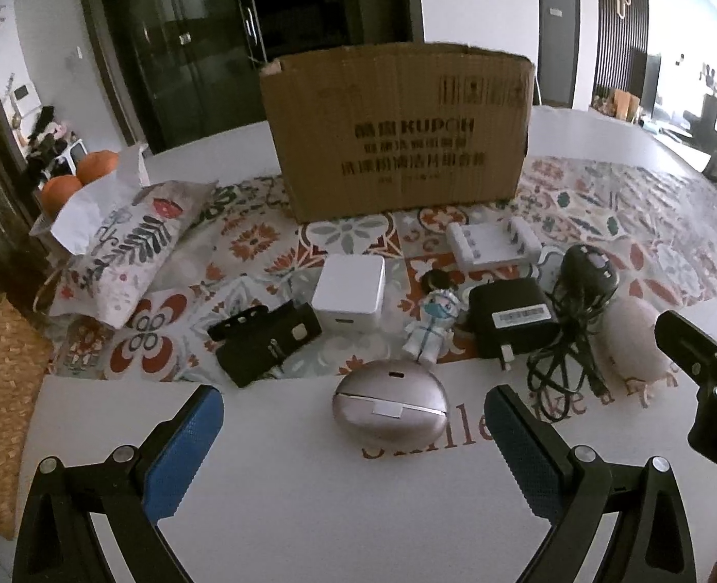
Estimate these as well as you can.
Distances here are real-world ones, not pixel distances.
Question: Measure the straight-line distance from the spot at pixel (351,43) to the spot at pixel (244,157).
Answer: They're about 127 cm apart.

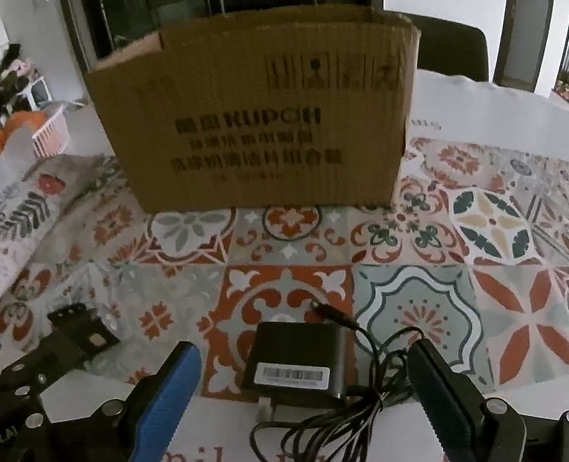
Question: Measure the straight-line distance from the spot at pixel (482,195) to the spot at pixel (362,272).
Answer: They're about 16 cm apart.

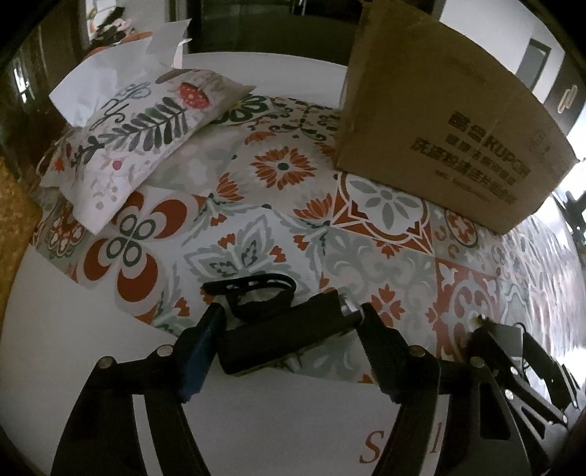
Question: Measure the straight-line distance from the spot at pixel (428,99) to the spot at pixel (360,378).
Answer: They're about 18 cm apart.

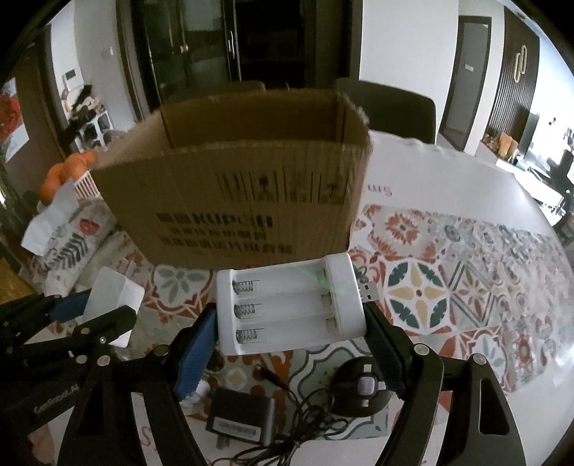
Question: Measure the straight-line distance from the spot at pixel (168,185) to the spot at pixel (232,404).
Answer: They're about 17 cm apart.

